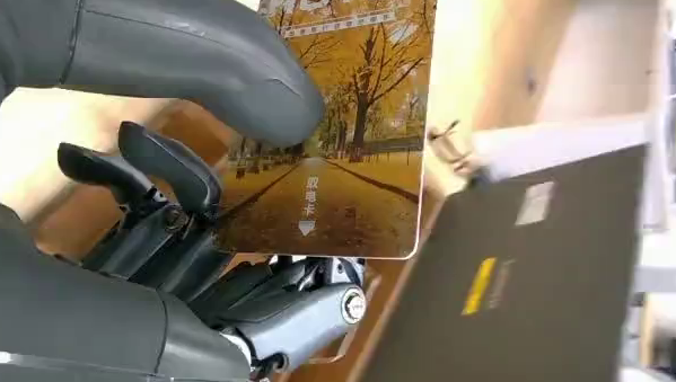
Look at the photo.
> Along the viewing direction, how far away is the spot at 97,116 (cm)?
About 27.1 cm
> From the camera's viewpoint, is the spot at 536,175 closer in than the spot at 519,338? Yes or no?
No
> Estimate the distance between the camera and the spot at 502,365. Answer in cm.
About 41.0 cm
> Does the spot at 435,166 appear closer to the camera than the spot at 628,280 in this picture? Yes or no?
No
